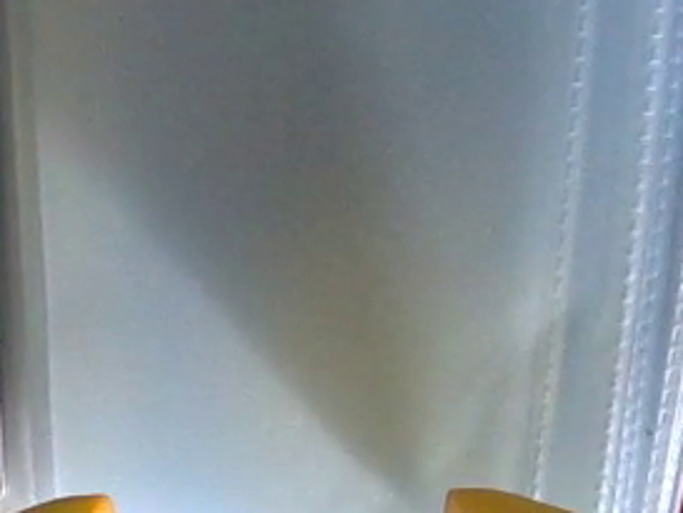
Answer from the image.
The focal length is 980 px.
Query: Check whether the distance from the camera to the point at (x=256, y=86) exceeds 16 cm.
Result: no
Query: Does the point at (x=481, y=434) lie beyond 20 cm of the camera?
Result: no
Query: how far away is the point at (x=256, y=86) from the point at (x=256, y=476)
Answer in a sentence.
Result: The point at (x=256, y=86) lies at a distance from the point at (x=256, y=476) of about 4.3 cm.
